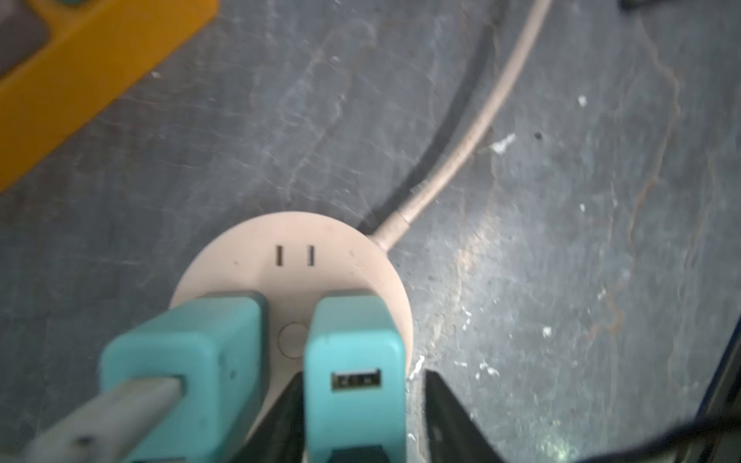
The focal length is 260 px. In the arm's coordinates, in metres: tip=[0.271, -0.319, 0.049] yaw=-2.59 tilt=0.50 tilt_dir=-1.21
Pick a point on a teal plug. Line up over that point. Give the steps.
Teal plug: at (352, 344)
Going straight down, the gripper lands at: (365, 384)
Offset right in the image ~ -0.006 m
Offset up in the image ~ 0.025 m
Image right, in the arm's axes = (cos(yaw), sin(yaw)) = (cos(-2.59), sin(-2.59)) = (-0.852, -0.524)
Image up, in the arm's axes = (-sin(yaw), cos(yaw)) = (0.524, -0.852)
Move = offset right * image right + offset up * image up = -0.006 * (-0.852, -0.524) + 0.025 * (0.524, -0.852) = (0.018, -0.018) m
New position = tip + move = (0.271, -0.319) + (0.018, -0.018) = (0.289, -0.337) m
Length of the move = sqrt(0.018**2 + (-0.018)**2) = 0.025 m
Lined up before moving (within 0.02 m)? 0.025 >= 0.02, so no
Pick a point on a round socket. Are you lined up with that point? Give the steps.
Round socket: at (296, 240)
Going straight down, the gripper lands at: (365, 384)
Offset right in the image ~ -0.026 m
Offset up in the image ~ 0.049 m
Image right, in the arm's axes = (cos(yaw), sin(yaw)) = (cos(-2.59), sin(-2.59)) = (-0.852, -0.524)
Image up, in the arm's axes = (-sin(yaw), cos(yaw)) = (0.524, -0.852)
Move = offset right * image right + offset up * image up = -0.026 * (-0.852, -0.524) + 0.049 * (0.524, -0.852) = (0.048, -0.028) m
New position = tip + move = (0.271, -0.319) + (0.048, -0.028) = (0.319, -0.347) m
Length of the move = sqrt(0.048**2 + (-0.028)**2) = 0.056 m
Lined up (within 0.02 m)? 0.056 >= 0.02, so no
